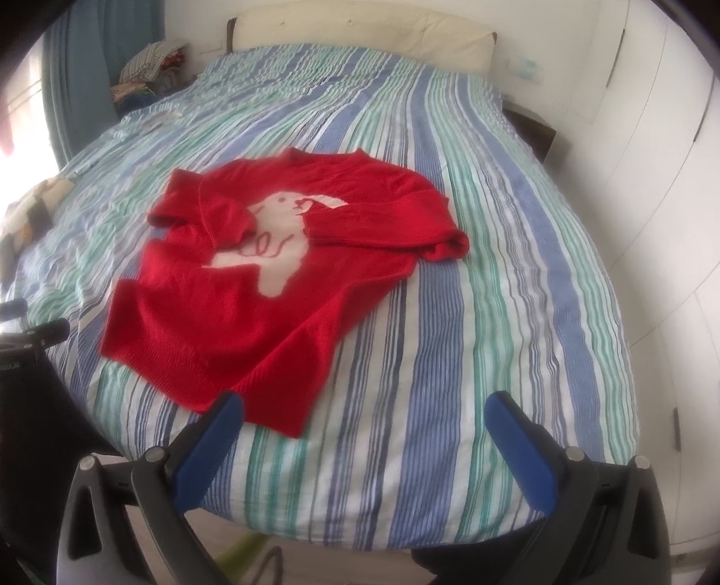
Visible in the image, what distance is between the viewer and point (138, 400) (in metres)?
0.200

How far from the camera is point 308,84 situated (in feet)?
3.200

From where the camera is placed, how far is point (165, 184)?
1.392 feet

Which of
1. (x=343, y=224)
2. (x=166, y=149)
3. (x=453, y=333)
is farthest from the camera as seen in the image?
(x=166, y=149)

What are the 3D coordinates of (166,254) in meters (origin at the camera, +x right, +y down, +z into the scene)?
(-0.248, -0.053, 0.300)

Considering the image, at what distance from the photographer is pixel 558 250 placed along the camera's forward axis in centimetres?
37.4

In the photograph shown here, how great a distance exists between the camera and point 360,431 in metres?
0.223

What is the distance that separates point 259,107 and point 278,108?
0.071 metres

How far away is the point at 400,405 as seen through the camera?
0.786 ft

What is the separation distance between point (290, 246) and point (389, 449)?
0.250 metres

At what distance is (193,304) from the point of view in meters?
0.269

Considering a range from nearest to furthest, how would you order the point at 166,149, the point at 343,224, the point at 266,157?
1. the point at 343,224
2. the point at 266,157
3. the point at 166,149

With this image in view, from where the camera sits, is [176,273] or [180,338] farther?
[176,273]

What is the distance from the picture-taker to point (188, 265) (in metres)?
0.300

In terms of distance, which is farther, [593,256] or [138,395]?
[593,256]

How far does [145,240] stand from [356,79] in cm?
120.0

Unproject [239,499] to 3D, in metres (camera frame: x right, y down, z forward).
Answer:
(-0.107, 0.179, 0.183)

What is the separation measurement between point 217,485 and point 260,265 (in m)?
0.236

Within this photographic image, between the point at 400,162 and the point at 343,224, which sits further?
the point at 400,162

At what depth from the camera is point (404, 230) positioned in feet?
1.173

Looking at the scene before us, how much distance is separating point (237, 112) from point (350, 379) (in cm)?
85.8

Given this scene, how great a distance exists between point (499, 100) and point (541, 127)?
300mm

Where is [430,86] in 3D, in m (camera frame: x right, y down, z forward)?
(0.321, -0.964, 1.030)
